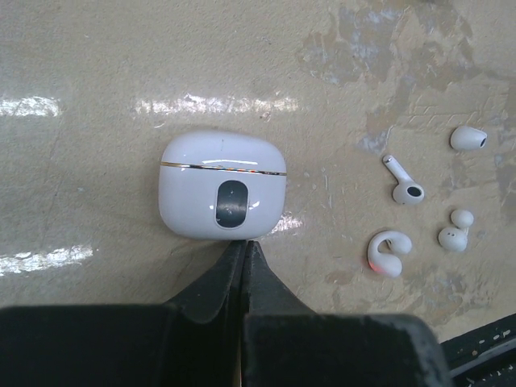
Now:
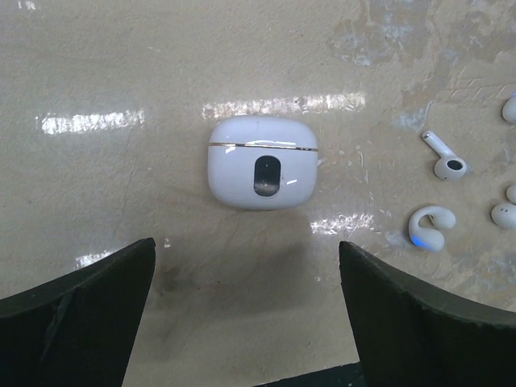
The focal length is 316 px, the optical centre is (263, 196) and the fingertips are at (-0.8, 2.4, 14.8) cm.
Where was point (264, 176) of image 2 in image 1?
[229, 204]
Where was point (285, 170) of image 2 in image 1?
[252, 197]
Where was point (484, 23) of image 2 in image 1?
[439, 54]
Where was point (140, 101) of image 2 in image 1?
[70, 103]
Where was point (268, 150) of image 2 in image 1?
[234, 173]
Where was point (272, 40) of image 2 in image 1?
[237, 45]
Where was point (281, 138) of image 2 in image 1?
[247, 158]
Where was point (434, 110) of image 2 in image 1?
[394, 135]
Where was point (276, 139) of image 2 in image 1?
[240, 159]
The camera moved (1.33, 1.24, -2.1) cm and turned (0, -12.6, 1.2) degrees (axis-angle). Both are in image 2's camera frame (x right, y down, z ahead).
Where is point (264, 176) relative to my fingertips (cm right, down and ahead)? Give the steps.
Same point in image 1: (229, 204)
Lens distortion: small
With the camera's turn undone = (229, 204) rotated by (0, 12.6, -1.2) degrees = (299, 204)
Disparity in x = 299 − 264 = 35 px
Pixels from centre = 299 − 263 = 36 px
Depth = (focal length × move right − pixels from centre × move ahead) ÷ disparity = (316 × 1.33 − 36 × (-2.1)) ÷ 35 = (420.28 − (-75.6)) ÷ 35 = 495.88 ÷ 35 = 14.2 cm
Right of the camera = (x − centre x) × depth ÷ focal length = (264 − 263) × 14.2 ÷ 316 = 0.0 cm
Down from the camera = (y − centre y) × depth ÷ focal length = (176 − 196) × 14.2 ÷ 316 = -0.9 cm
From the fingertips = (right, down, depth) − fingertips = (0.0, -0.9, 14.2) − (-0.8, 2.4, 14.8) = (0.8, -3.3, -0.6) cm
Between the fingers? no
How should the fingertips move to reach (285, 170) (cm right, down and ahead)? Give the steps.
Same point in image 1: (252, 197)
Lens distortion: small
With the camera's turn undone = (252, 197) rotated by (0, 12.6, -1.2) degrees = (322, 197)
Disparity in x = 322 − 285 = 37 px
Pixels from centre = 322 − 263 = 59 px
Depth = (focal length × move right − pixels from centre × move ahead) ÷ disparity = (316 × 1.33 − 59 × (-2.1)) ÷ 37 = (420.28 − (-123.9)) ÷ 37 = 544.18 ÷ 37 = 14.7 cm
Right of the camera = (x − centre x) × depth ÷ focal length = (285 − 263) × 14.7 ÷ 316 = 1.0 cm
Down from the camera = (y − centre y) × depth ÷ focal length = (170 − 196) × 14.7 ÷ 316 = -1.2 cm
From the fingertips = (right, down, depth) − fingertips = (1.0, -1.2, 14.7) − (-0.8, 2.4, 14.8) = (1.8, -3.6, -0.1) cm
Between the fingers? no
